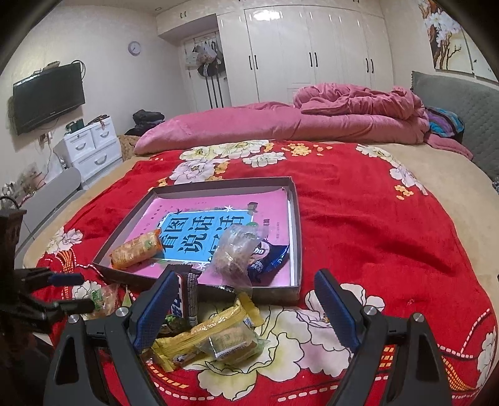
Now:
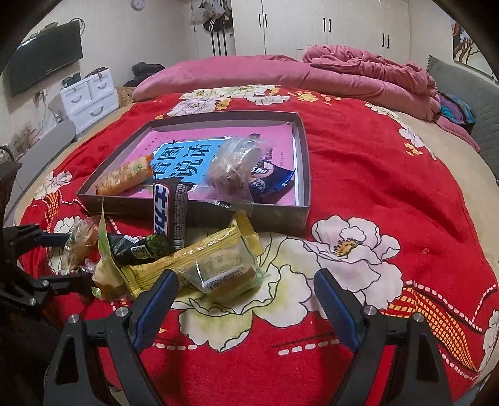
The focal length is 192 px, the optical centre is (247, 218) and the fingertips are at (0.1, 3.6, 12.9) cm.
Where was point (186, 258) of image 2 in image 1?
[201, 334]
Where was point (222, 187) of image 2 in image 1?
[225, 275]
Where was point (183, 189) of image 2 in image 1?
[193, 277]
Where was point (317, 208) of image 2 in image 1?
[309, 278]
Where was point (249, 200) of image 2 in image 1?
[248, 285]
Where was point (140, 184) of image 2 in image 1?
[152, 257]
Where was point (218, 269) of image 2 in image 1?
[227, 344]
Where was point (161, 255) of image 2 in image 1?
[180, 331]
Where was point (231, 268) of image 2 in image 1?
[237, 344]
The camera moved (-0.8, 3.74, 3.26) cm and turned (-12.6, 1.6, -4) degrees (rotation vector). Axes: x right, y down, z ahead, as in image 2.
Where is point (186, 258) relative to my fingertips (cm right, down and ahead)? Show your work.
Same point in image 1: (201, 334)
Lens distortion: too large to triangulate
Estimated depth ≈ 13.2 cm
Right of the camera ≈ -4.4 cm
Down from the camera ≈ 2.8 cm
From the fingertips = (right, down, depth) - fingertips = (-4.4, 2.8, 13.2) - (0.1, 3.6, 12.9) = (-4.5, -0.8, 0.3) cm
Is that point where the fingertips would close? maybe
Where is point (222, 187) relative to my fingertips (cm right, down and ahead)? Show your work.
Same point in image 1: (225, 275)
Lens distortion: small
With the camera's turn undone = (225, 275) rotated by (12.6, -1.6, 4) degrees = (218, 230)
Parallax in y = 230 - 187 = 43 px
Pixels from centre = 230 - 218 = 12 px
Depth = (focal length × move down - pixels from centre × move ahead) / parallax = (192 × 3.74 - 12 × 3.26) / 43 = (718.08 - 39.12) / 43 = 678.96 / 43 = 15.8 cm
Right of the camera = (x - centre x) × depth / focal length = (222 - 247) × 15.8 / 192 = -2.1 cm
Down from the camera = (y - centre y) × depth / focal length = (187 - 218) × 15.8 / 192 = -2.6 cm
From the fingertips = (right, down, depth) - fingertips = (-2.1, -2.6, 15.8) - (0.1, 3.6, 12.9) = (-2.2, -6.2, 2.9) cm
Is that point where the fingertips would close? no
